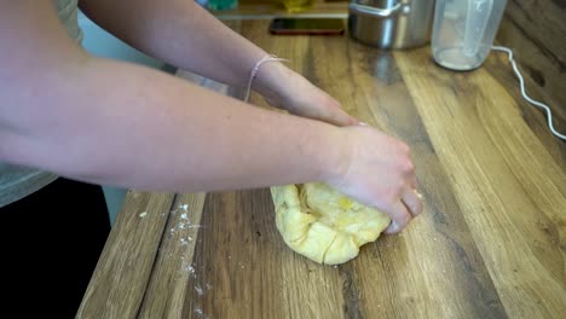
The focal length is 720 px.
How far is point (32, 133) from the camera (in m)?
0.589
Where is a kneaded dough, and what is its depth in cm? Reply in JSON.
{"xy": [324, 222], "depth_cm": 85.4}
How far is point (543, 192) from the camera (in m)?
0.899
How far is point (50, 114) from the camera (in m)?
0.584
